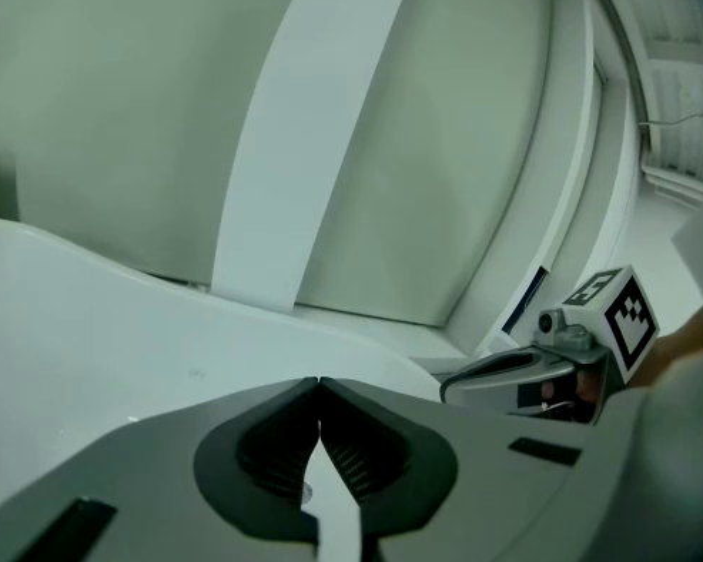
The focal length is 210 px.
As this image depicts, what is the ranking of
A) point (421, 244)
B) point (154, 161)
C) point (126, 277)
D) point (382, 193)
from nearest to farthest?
point (126, 277)
point (154, 161)
point (382, 193)
point (421, 244)

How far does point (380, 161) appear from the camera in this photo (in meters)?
0.58

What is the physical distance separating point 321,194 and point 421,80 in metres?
0.50

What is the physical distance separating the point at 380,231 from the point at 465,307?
0.59 metres

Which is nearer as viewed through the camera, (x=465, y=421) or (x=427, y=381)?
(x=465, y=421)

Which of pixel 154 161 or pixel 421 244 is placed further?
pixel 421 244

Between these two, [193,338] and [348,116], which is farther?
[193,338]

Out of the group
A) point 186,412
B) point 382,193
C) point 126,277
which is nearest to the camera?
point 186,412

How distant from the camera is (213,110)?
1.165 ft

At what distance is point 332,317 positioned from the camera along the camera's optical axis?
763 mm

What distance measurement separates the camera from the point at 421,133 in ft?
1.87

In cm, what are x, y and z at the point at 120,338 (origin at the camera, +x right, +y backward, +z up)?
(-52.7, -32.3, -14.8)

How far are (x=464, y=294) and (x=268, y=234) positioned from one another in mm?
908

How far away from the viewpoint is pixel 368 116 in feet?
1.65

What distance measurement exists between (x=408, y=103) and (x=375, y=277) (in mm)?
567

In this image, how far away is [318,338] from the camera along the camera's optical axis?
544 mm

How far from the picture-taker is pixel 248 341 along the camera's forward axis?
1.562ft

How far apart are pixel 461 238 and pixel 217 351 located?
2.982ft

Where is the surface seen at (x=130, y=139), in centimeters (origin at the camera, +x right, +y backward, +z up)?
(-53.6, -29.8, 35.7)

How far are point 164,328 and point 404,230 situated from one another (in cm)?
74.5

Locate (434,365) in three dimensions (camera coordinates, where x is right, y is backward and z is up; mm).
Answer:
(332, -824, -334)

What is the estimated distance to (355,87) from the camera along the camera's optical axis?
12.98 inches

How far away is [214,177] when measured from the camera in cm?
43.5
